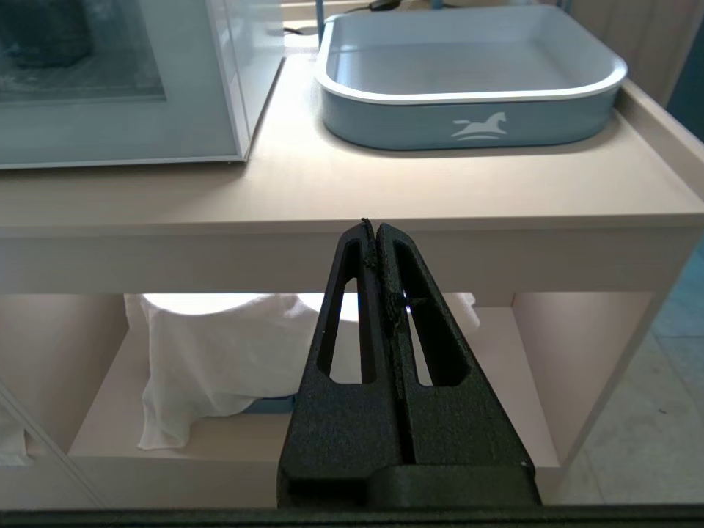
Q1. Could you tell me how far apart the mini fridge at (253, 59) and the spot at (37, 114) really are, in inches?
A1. roughly 9.2 inches

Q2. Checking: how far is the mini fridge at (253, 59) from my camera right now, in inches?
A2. Roughly 21.4 inches.

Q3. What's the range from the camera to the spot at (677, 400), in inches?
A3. That's 51.7 inches.

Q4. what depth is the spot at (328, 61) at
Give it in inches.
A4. Somewhere near 24.1 inches.

